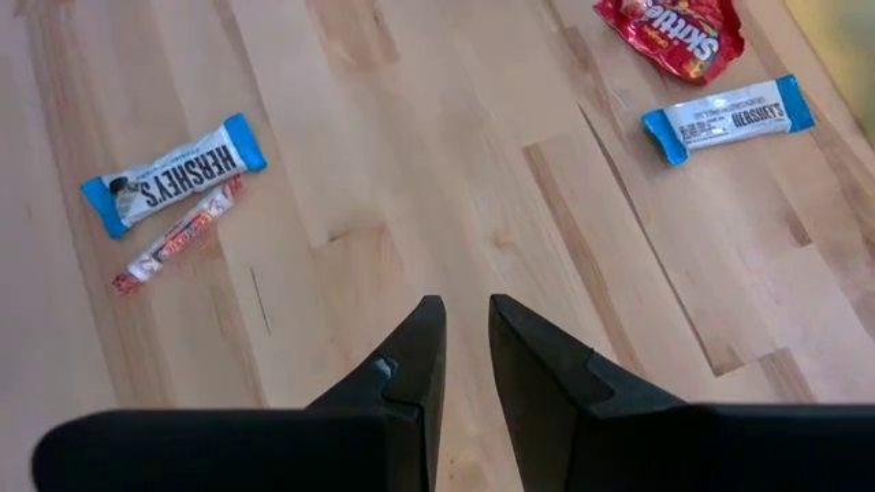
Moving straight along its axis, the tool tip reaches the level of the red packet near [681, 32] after 8 inches.
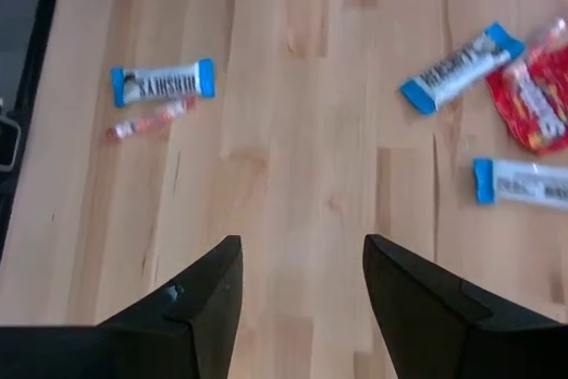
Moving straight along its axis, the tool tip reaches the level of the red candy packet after 7 inches.
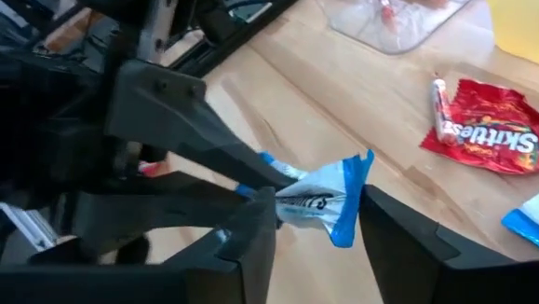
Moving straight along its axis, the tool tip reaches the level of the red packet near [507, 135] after 4 inches.
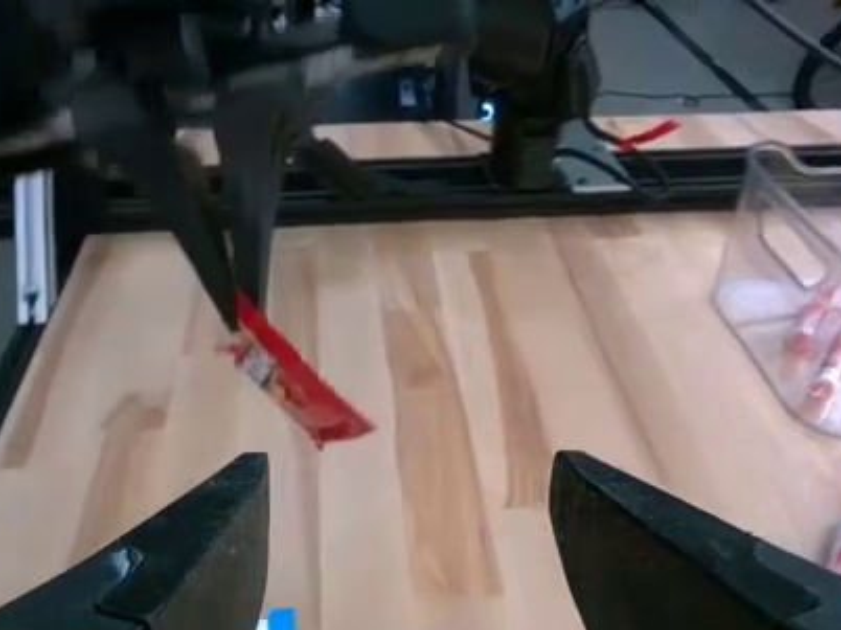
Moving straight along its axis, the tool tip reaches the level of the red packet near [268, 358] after 5 inches.
